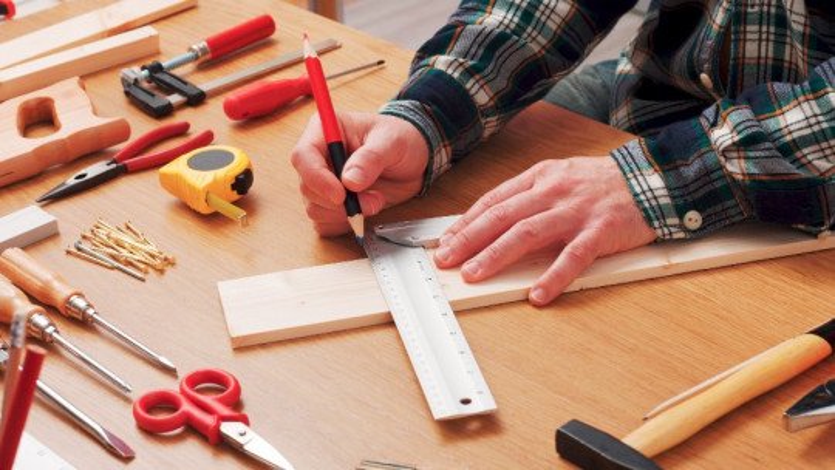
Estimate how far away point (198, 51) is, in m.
1.52
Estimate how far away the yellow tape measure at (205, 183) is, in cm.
119.9
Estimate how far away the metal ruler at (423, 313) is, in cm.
100.7
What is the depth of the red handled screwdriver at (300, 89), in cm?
138.2
